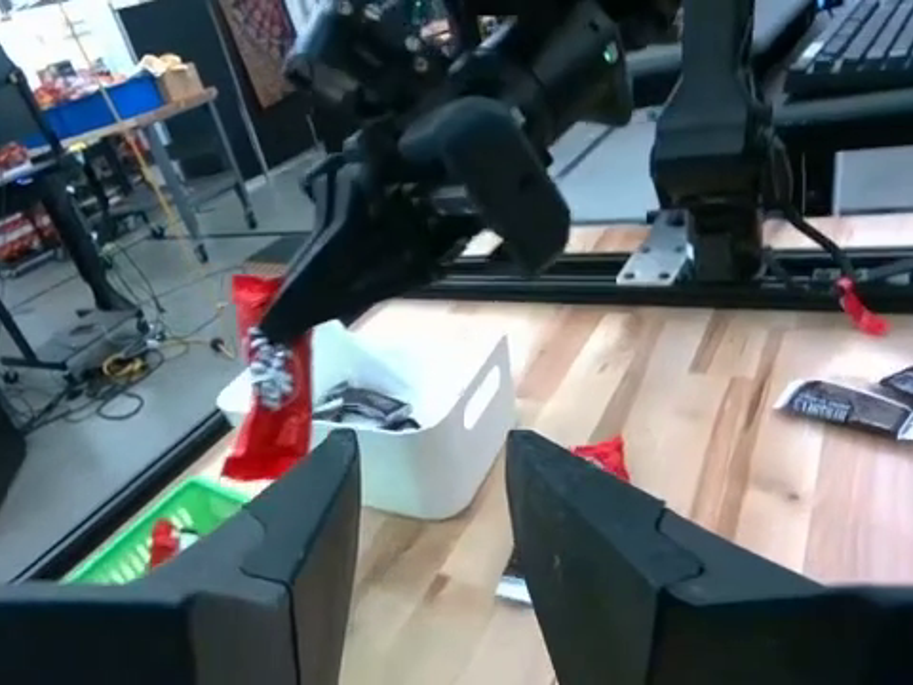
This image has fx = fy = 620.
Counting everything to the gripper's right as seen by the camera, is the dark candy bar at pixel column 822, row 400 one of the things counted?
yes
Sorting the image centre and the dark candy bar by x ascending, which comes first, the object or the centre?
the centre
